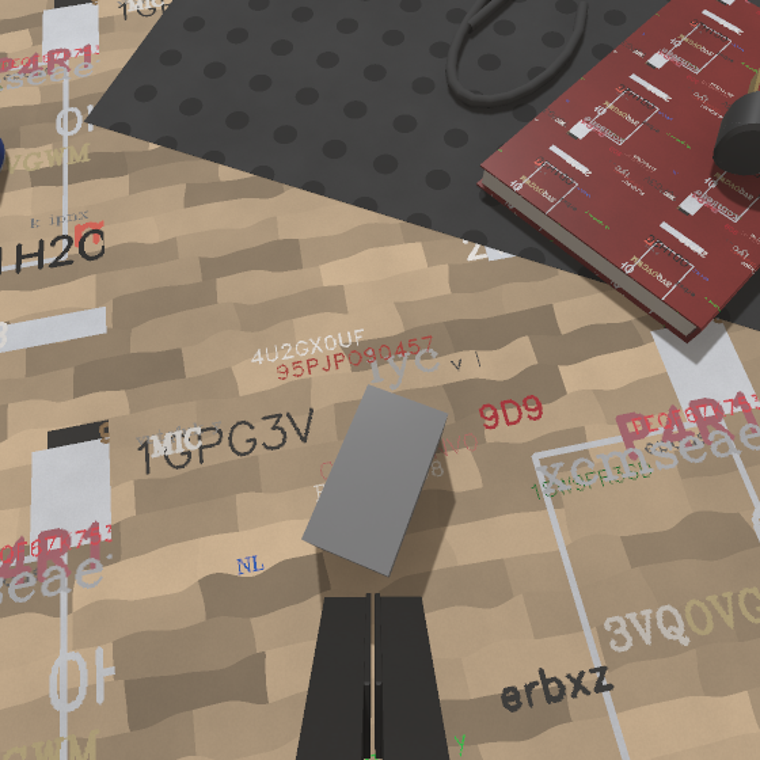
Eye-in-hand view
**Question:** Looking at the image, how far left or right of the fingertips is the charger? (in centimeters) Tell me briefly.
**Answer:** To be in line with the charger, the fingertips should slide 15.4 cm right.

**Question:** The book is on the left or the right of the end effector? Tell me briefly.
**Answer:** With the gripper as reference, the book sits to the right.

**Question:** Left or right: which way must the jaws travel to line up with the spot at pixel (x=596, y=221)? Tell me briefly.
**Answer:** Compared with the jaws, the spot at pixel (x=596, y=221) is off to the right.

**Question:** Would the gripper still be short of the spot at pixel (x=329, y=102) after advancing 30 cm in the direction it points? True or false?
**Answer:** False

**Question:** can u tell if the spot at pixel (x=329, y=102) is left or right of gripper
Tell me briefly.
**Answer:** Aligning the TCP with the spot at pixel (x=329, y=102) requires a shift to the left.

**Question:** Work out how far left or right the block is from the claw. (in centimeters) Tell me briefly.
**Answer:** The left/right gap between the gripper fingers and the block measures 0.1 cm right.

**Question:** Am I, at my fingertips, closer than 18 cm to the spot at pixel (x=163, y=479)? True or false?
**Answer:** True

